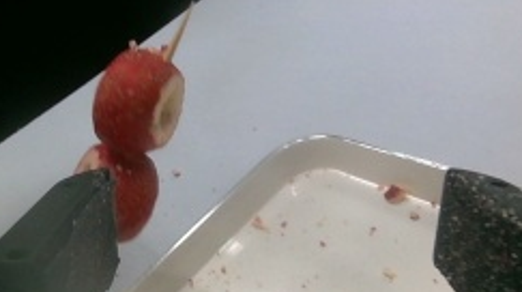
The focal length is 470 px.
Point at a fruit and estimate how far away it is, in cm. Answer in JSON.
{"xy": [132, 166], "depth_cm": 13.4}
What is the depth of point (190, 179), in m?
0.299
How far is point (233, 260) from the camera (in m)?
0.229
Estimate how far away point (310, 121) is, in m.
0.294
